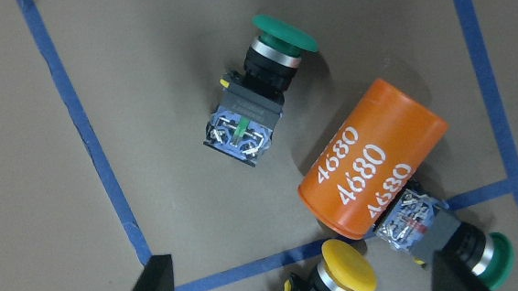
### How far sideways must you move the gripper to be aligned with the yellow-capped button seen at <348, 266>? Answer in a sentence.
The left/right gap between the gripper fingers and the yellow-capped button seen at <348, 266> measures 1.4 inches to the right.

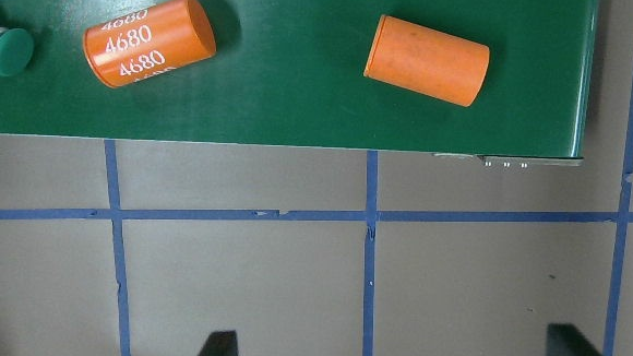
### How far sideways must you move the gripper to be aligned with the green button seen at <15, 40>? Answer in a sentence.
The left/right gap between the gripper fingers and the green button seen at <15, 40> measures 10.5 inches to the left.

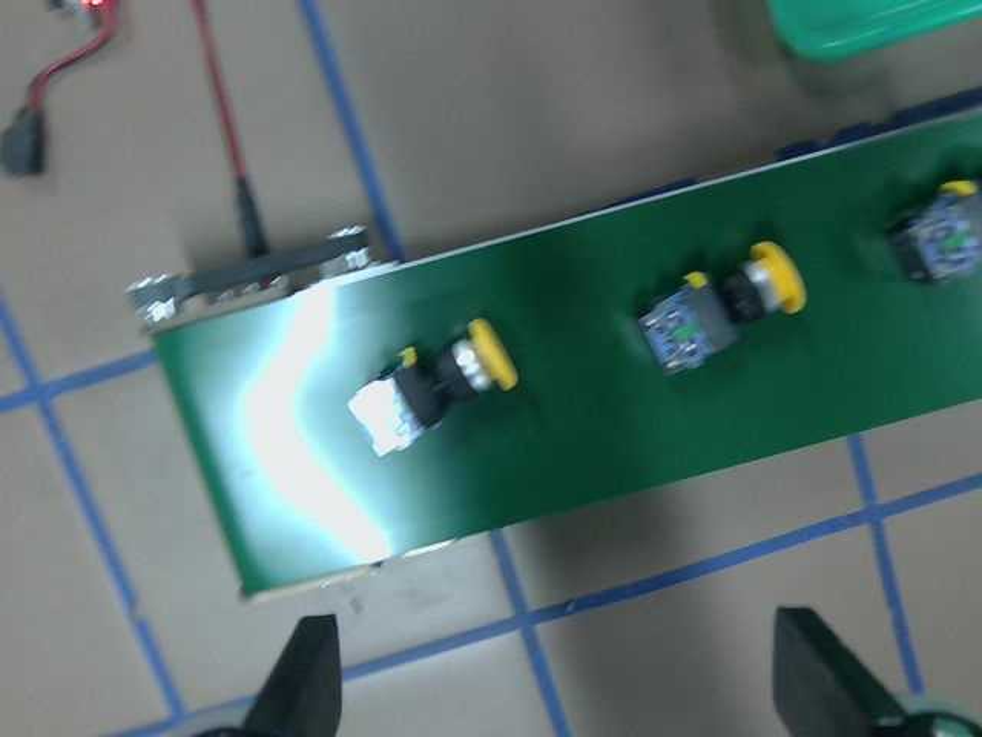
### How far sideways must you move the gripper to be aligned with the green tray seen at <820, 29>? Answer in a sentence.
The left/right gap between the gripper fingers and the green tray seen at <820, 29> measures 6.7 inches to the right.

